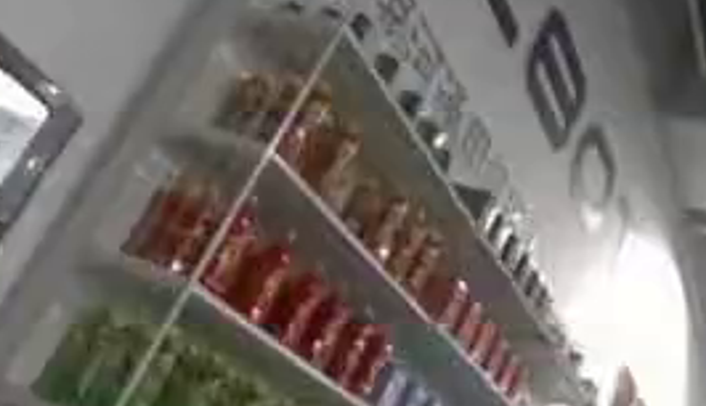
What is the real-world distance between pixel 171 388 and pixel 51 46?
777mm

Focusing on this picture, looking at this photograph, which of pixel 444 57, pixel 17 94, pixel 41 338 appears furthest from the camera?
pixel 444 57

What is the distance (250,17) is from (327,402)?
1.075 m

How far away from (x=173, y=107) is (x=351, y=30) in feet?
1.461

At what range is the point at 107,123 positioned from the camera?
6.715ft

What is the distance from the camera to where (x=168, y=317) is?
1937 mm

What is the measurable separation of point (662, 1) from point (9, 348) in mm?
3785

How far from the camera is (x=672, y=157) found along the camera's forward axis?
5375 mm

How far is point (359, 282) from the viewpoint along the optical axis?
2493 millimetres

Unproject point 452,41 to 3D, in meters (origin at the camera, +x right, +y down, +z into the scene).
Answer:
(0.350, -0.556, 3.040)

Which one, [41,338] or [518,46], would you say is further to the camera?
[518,46]

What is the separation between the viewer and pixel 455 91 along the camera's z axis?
10.168 feet

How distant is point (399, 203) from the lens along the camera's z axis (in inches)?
97.69

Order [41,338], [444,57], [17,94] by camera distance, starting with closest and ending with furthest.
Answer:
[17,94]
[41,338]
[444,57]

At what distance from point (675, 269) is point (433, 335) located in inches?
155.91

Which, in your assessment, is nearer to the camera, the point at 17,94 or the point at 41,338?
the point at 17,94

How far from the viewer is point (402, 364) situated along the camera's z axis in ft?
10.287

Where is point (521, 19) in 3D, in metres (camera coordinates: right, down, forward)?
(0.661, -0.711, 3.391)

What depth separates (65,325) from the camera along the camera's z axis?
2063 millimetres

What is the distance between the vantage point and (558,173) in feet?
13.204

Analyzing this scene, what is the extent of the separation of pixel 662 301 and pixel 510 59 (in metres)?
3.273

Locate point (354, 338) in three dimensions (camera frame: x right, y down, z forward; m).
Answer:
(0.012, 0.386, 2.534)

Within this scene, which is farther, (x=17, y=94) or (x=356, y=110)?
(x=356, y=110)
